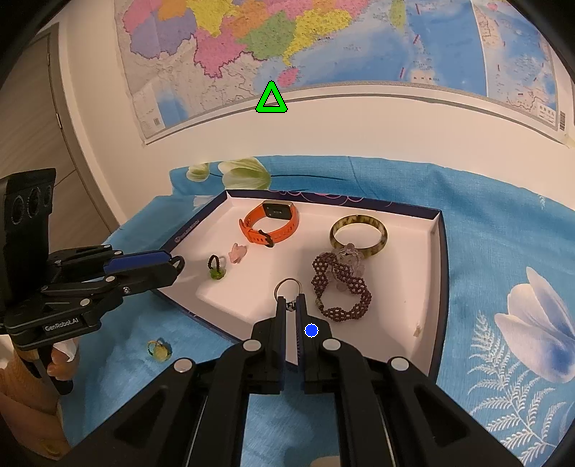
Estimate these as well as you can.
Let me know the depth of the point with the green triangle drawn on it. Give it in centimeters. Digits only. 28.3
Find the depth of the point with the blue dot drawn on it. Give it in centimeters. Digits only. 9.1
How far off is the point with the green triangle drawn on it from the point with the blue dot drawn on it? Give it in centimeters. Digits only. 33.5
